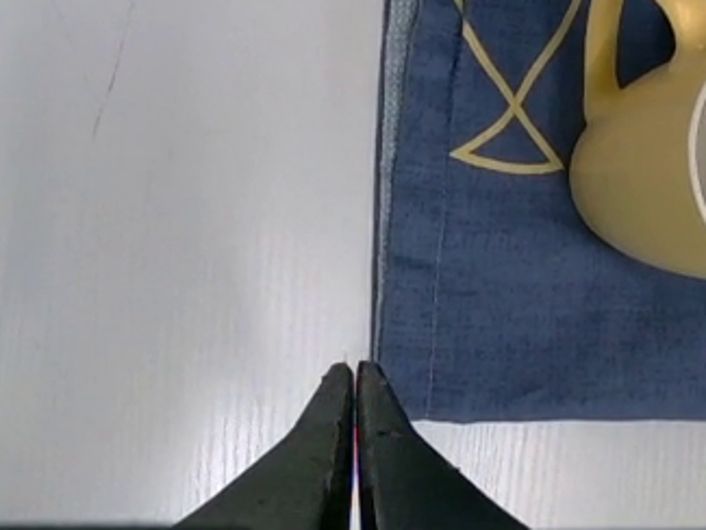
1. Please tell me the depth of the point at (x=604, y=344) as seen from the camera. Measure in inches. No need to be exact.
Depth: 13 inches.
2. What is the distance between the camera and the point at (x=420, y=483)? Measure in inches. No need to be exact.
Estimated at 4 inches.
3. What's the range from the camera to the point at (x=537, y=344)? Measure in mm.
Estimated at 333 millimeters.
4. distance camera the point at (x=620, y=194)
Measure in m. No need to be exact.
About 0.29 meters.
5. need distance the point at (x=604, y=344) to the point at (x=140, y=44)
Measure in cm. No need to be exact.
~21 centimeters
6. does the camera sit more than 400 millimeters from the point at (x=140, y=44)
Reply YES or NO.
NO
